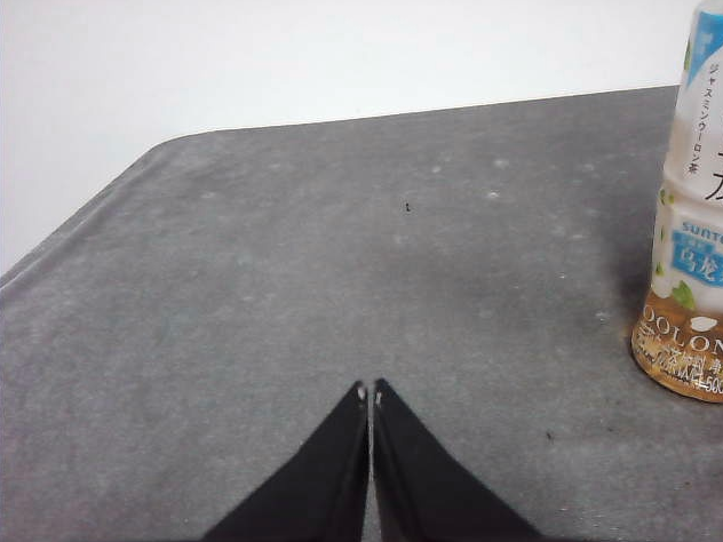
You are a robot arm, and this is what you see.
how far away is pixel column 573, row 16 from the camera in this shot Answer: About 58.8 cm.
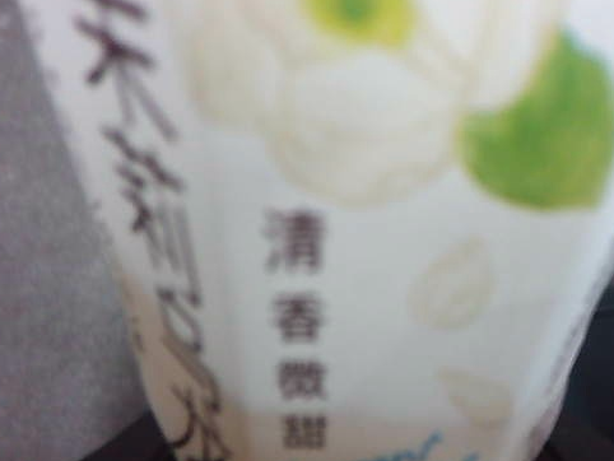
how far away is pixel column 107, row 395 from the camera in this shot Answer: About 19.7 cm.
